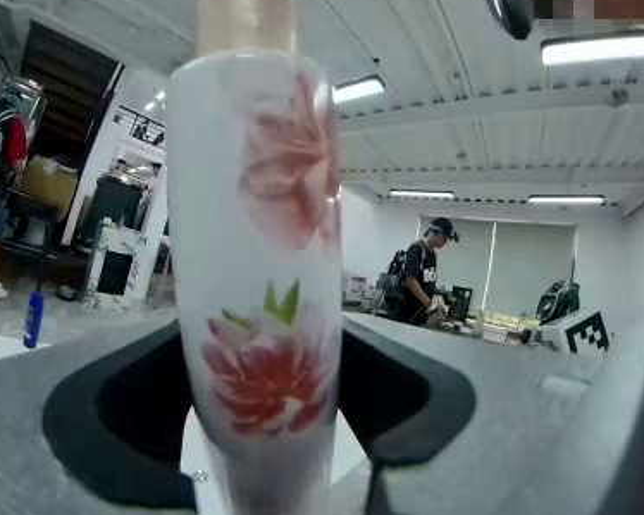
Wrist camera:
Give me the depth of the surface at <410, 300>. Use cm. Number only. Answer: 233.6
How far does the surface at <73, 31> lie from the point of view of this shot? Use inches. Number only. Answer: 47.5
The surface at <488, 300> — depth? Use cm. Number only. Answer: 520.7
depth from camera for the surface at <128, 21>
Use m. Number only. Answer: 1.441
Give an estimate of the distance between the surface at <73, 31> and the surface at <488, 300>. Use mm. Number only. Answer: 7801
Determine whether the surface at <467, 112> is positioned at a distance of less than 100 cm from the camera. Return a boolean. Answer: false
